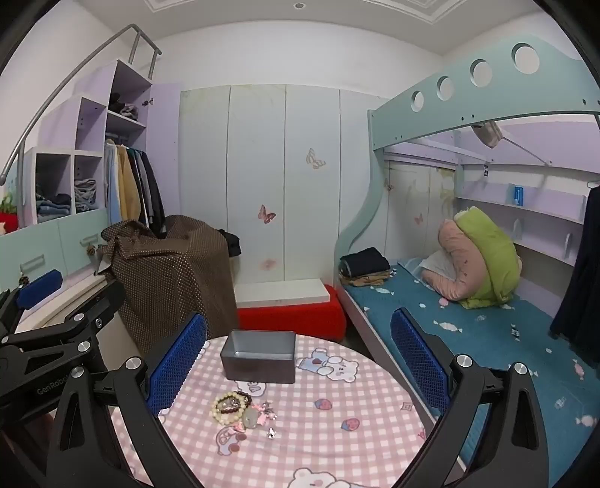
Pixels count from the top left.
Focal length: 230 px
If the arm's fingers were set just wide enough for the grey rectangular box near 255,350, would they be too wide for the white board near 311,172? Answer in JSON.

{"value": "no"}

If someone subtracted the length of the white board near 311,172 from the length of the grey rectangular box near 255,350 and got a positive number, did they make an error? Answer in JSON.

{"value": "yes"}

